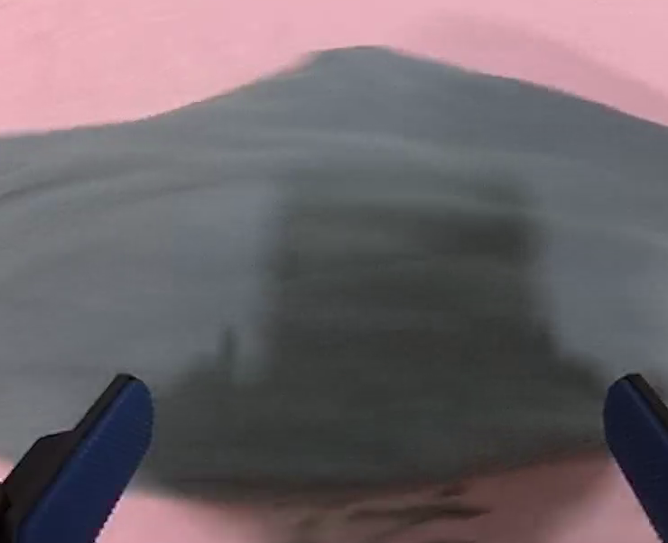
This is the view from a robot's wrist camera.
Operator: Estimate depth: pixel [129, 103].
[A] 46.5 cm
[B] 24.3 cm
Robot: B
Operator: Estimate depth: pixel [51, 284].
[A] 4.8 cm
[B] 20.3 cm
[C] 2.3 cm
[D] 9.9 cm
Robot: B
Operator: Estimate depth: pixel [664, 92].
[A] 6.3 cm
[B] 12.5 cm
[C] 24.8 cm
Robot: C
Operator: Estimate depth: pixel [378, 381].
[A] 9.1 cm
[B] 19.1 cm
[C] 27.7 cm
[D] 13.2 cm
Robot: B
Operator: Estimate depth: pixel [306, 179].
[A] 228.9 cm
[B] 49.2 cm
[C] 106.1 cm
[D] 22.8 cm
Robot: D
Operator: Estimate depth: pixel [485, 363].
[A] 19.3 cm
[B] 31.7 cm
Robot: A
